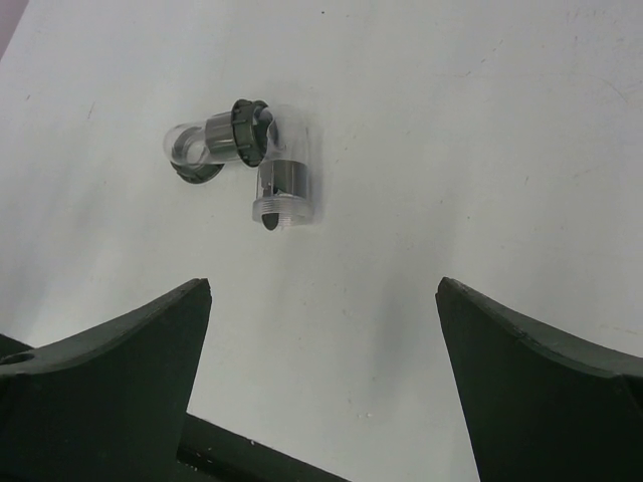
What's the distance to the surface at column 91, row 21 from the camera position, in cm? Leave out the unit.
61.3
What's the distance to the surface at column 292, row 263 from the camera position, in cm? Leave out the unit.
40.2
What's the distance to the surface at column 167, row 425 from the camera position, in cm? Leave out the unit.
11.2
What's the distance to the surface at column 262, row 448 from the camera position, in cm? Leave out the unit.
36.1
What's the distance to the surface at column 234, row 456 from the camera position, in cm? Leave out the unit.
36.7
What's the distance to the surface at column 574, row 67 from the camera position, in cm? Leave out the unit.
37.1
